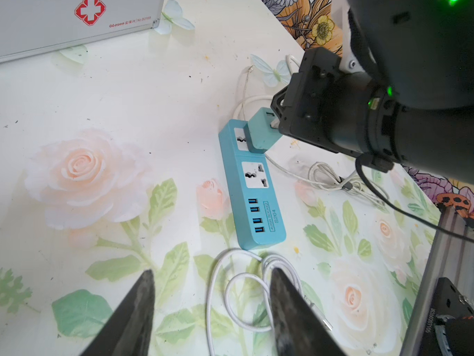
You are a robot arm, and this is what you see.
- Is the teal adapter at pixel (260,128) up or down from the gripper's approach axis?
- It's down.
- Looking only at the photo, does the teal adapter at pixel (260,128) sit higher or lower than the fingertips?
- The teal adapter at pixel (260,128) is higher in the photo.
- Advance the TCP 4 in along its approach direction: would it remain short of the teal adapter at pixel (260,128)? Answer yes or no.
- Yes.
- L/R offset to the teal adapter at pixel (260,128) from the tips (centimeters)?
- From here, 5.7 cm right.
